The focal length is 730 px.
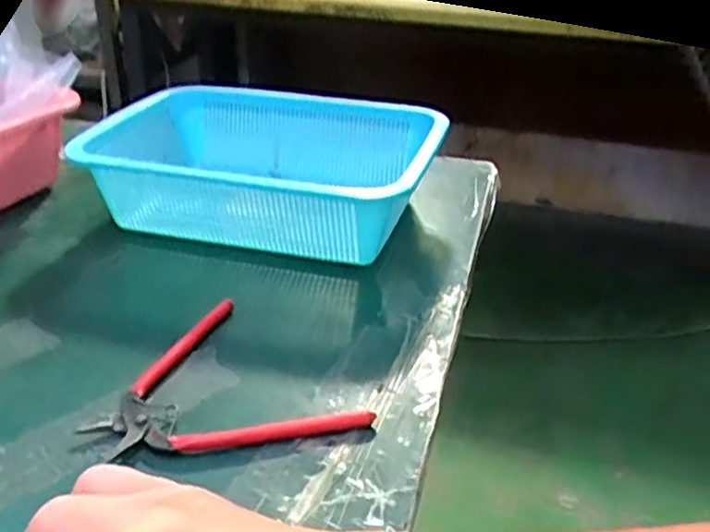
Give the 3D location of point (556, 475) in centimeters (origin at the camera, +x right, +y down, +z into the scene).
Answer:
(38.7, 40.1, 140.4)

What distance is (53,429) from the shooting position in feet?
1.262

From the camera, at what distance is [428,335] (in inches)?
18.31

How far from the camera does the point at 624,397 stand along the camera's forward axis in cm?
143.9

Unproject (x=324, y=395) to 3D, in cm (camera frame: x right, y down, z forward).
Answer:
(-1.7, 7.3, 41.0)

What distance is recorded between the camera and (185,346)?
0.442 m

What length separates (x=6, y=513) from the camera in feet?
1.105

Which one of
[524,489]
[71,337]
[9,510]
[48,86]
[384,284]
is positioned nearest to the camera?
[9,510]

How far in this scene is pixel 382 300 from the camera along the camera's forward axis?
0.504 metres

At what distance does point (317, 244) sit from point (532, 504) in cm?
105.8

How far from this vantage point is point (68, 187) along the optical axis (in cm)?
64.5

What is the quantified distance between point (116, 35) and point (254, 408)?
146.8 cm

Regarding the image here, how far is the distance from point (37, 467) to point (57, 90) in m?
0.349

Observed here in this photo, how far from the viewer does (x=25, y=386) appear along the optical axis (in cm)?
41.6

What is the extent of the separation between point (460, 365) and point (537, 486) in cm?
28.4

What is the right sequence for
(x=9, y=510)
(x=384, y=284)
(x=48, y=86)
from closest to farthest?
(x=9, y=510), (x=384, y=284), (x=48, y=86)

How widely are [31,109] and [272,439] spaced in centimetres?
37.6

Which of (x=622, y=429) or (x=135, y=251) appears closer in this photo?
(x=135, y=251)

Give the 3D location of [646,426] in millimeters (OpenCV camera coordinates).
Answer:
(578, 318, 1452)

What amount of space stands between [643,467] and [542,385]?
26.6 cm

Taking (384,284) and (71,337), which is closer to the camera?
(71,337)

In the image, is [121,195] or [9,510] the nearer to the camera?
[9,510]

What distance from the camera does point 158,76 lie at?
1.783 metres
